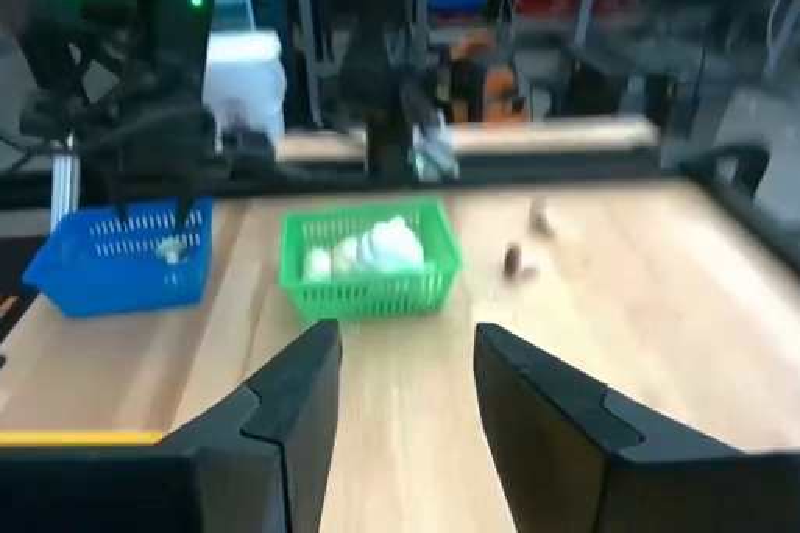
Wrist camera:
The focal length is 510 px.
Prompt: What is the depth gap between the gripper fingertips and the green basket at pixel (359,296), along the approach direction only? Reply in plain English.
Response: 0.289m more.

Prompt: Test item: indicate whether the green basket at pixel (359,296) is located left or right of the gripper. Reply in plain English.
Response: Left for the green basket at pixel (359,296).

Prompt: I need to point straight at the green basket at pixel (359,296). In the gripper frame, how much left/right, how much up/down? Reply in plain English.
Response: It's 0.015m to the left and 0.127m down in the gripper's frame.

